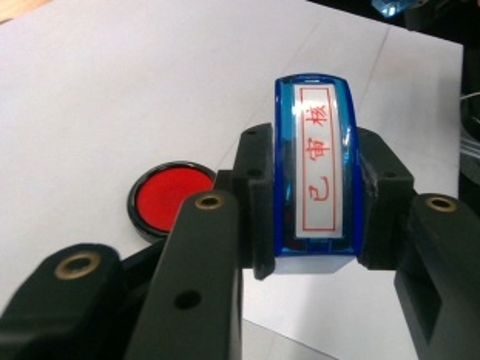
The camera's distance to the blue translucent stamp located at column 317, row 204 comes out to 10 centimetres.
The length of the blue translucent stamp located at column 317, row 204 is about 6 centimetres.
